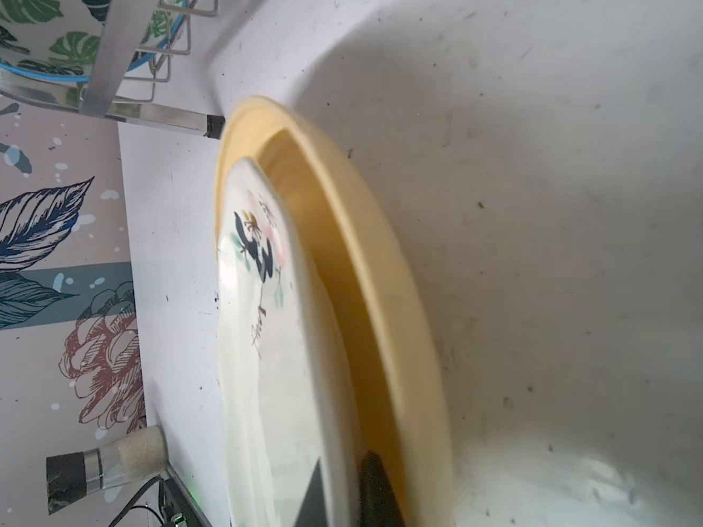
Input: Looking at this photo, what's the depth of the surface at (x=694, y=61)?
Output: Roughly 7.4 cm
Input: Of the two, the surface at (x=426, y=5) and the surface at (x=150, y=375), which one is farther back?
Output: The surface at (x=150, y=375)
Input: How much extra distance from the camera does the surface at (x=339, y=16) have compared with the surface at (x=527, y=323)?
Output: Roughly 5.1 cm
Input: closer one? the surface at (x=213, y=96) / the surface at (x=262, y=469)
Output: The surface at (x=262, y=469)
Input: Kindly provide the distance between the surface at (x=213, y=96) and the surface at (x=694, y=61).
Output: Roughly 27.0 cm
Input: I'm wondering how far the surface at (x=426, y=5) is from the surface at (x=339, y=16).
Output: Roughly 4.8 cm
